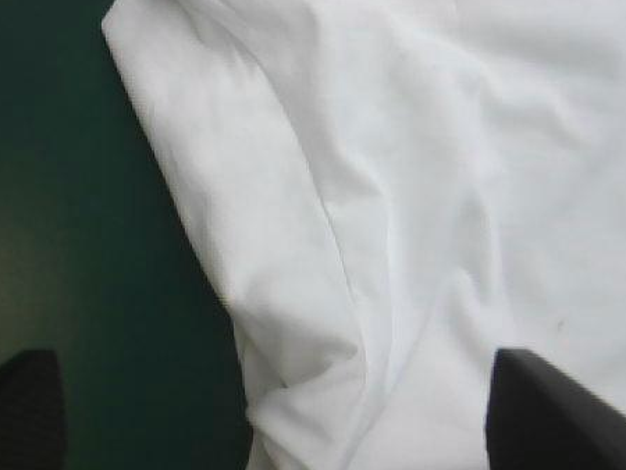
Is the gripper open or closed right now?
The gripper is open, with its two fingers set wide apart.
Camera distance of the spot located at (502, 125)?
11 inches
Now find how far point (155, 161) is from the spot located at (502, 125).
5 inches
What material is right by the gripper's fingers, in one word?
Fabric
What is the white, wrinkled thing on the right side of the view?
It is a piece of white cloth with soft folds, possibly a garment.
